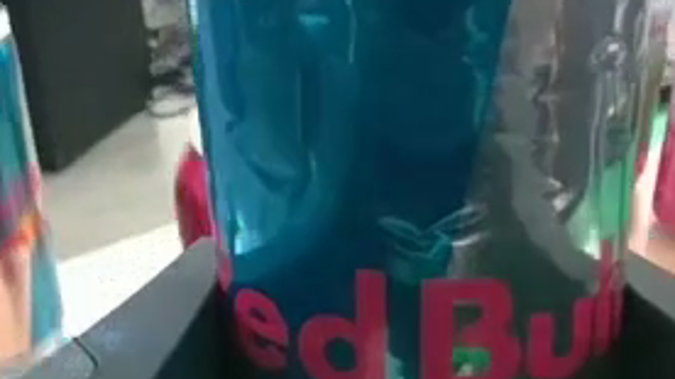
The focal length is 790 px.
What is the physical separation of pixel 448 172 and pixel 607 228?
0.067ft

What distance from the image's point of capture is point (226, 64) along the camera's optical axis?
0.075m

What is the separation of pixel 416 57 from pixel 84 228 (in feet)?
7.106

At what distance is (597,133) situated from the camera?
0.246 ft

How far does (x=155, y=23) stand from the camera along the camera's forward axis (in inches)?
128.02

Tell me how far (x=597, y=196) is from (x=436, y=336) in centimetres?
2.1

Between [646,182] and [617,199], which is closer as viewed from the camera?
[617,199]

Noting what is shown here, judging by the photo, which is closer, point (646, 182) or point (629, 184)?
point (629, 184)

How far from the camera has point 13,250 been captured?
0.881 ft

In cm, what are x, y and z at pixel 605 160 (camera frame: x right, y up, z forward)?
(2.6, 0.3, 7.7)

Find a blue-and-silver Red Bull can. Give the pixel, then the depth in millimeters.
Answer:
(409, 59), 68 millimeters

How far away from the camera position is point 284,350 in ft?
0.267

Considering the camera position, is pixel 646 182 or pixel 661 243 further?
pixel 646 182

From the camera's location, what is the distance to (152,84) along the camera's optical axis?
9.556ft

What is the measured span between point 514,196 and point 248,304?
0.030 metres

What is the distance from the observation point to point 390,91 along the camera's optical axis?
0.069 metres

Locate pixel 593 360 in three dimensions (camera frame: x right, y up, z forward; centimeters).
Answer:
(2.7, -1.8, 8.4)

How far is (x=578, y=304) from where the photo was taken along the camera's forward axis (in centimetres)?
8.0
